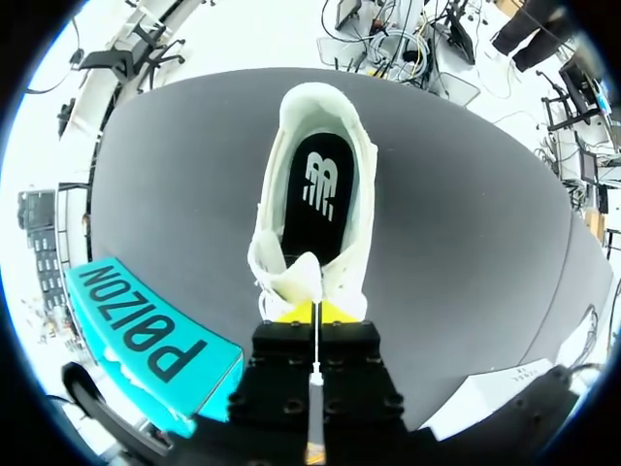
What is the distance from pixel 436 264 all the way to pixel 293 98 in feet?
0.735

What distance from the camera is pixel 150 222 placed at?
10.70 inches

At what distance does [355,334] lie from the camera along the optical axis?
7.4cm

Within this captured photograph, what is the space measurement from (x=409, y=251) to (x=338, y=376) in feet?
0.611

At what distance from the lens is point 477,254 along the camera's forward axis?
7.80 inches

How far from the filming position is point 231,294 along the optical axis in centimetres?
25.3

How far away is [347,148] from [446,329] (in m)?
0.263

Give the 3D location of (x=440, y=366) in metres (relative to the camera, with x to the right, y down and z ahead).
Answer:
(0.196, 0.213, 0.217)

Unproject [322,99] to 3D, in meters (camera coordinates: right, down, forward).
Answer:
(0.006, -0.083, 0.113)

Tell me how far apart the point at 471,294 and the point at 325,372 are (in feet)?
0.833

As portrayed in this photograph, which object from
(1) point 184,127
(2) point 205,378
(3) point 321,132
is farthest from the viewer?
(1) point 184,127

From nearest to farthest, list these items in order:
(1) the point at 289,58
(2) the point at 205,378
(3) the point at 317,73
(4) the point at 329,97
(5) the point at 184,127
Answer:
(4) the point at 329,97
(2) the point at 205,378
(3) the point at 317,73
(5) the point at 184,127
(1) the point at 289,58

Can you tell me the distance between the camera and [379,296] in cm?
22.3

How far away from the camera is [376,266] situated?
0.220 metres

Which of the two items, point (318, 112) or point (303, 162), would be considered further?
point (303, 162)

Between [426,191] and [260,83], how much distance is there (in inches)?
10.02

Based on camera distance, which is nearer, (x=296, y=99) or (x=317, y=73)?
(x=296, y=99)

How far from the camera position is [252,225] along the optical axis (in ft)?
0.784

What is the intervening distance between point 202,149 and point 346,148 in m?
0.208

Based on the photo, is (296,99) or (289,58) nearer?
(296,99)

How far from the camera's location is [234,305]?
25.5cm

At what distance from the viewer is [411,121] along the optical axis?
0.651ft

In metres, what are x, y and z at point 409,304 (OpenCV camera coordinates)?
(0.117, 0.092, 0.218)
